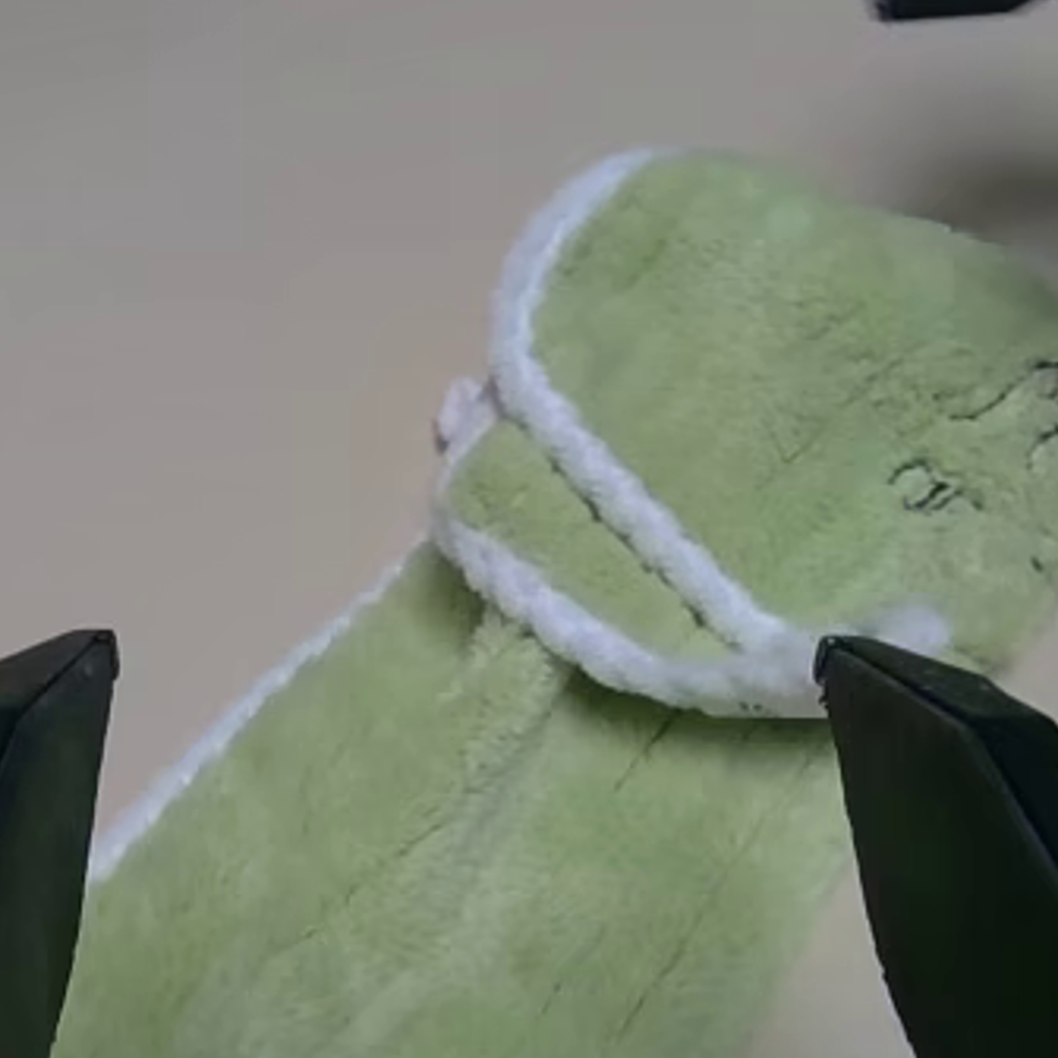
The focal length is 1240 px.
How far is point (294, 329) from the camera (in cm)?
36.2
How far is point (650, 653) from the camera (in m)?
0.225
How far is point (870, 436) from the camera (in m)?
0.247
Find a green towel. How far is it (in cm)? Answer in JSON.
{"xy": [470, 895], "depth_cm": 21.2}
